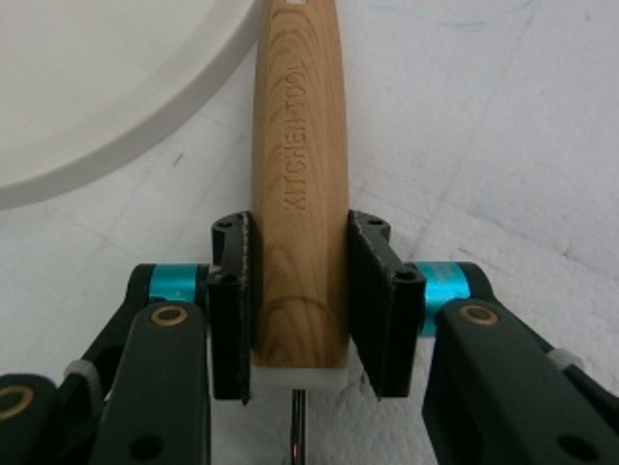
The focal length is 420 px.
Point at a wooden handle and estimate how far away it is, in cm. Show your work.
Position in the image: (300, 138)
Endpoints: (252, 184), (347, 184)
Span in pixels = 347 - 252 = 95 px
Physical span: about 2.1 cm
Distance = focal length * physical span / span in pixels = 420 * 2.1 / 95 = 9.3 cm
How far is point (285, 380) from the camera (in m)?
0.082
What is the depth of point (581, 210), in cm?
11.0
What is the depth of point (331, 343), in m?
0.082
